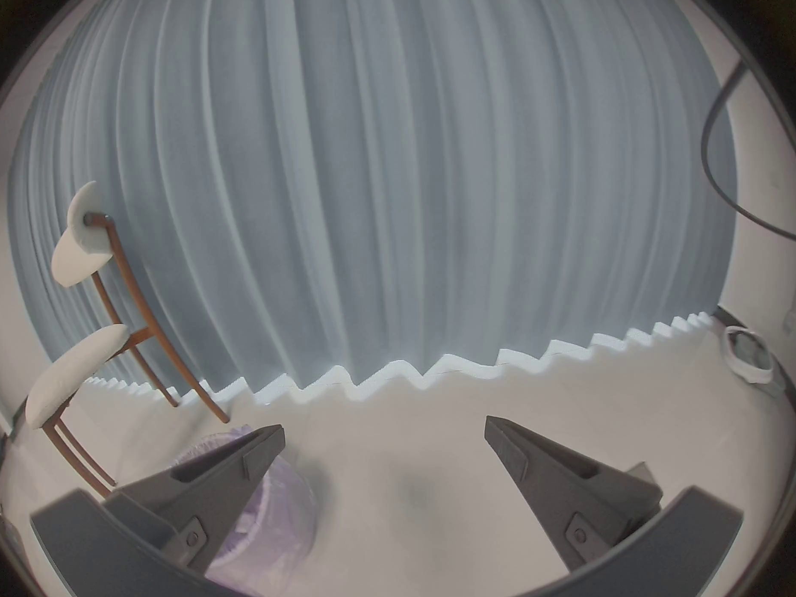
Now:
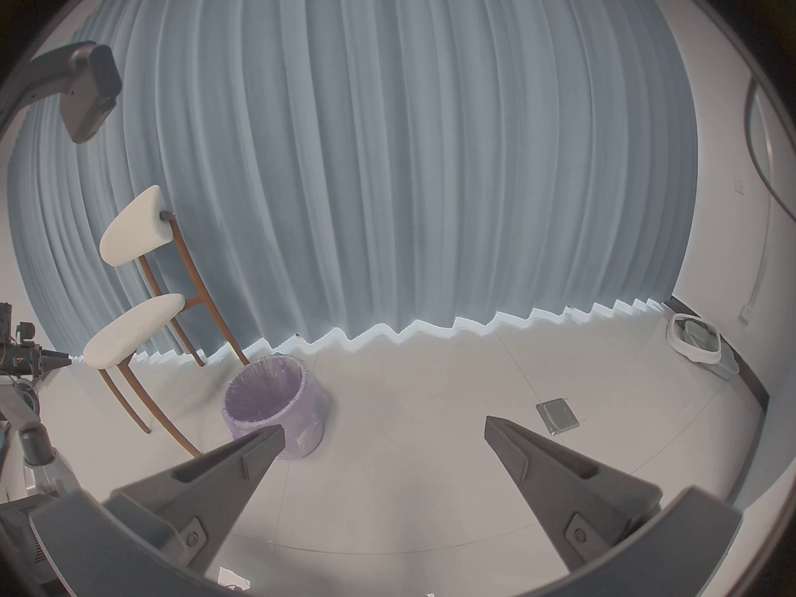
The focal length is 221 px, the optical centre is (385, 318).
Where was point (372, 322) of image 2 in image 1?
[386, 359]
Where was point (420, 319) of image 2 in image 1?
[451, 353]
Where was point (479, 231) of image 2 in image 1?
[540, 229]
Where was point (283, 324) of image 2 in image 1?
[265, 361]
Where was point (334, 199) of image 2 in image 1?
[326, 178]
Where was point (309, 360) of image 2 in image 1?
[301, 412]
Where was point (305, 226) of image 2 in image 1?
[286, 225]
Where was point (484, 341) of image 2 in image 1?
[536, 381]
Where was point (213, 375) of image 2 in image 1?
[190, 417]
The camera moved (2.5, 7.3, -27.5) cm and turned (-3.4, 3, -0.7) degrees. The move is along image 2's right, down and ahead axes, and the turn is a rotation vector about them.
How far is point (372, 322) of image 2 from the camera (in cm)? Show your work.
Same point in image 1: (386, 359)
Lens distortion: small
Without the rotation = (386, 359) rotated by (3.4, -3, 0.7) degrees = (374, 346)
Shift in y = 346 − 322 = 24 px
Pixels from centre = 346 − 318 = 28 px
Depth = (focal length × move down − pixels from centre × move ahead) / shift = (221 × 7.3 − 28 × (-27.5)) / 24 = (1613.3 − (-770)) / 24 = 2383.3 / 24 = 99.3 cm
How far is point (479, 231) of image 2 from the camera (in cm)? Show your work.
Same point in image 1: (540, 229)
Lens distortion: too large to triangulate
Depth ≈ 74.3 cm
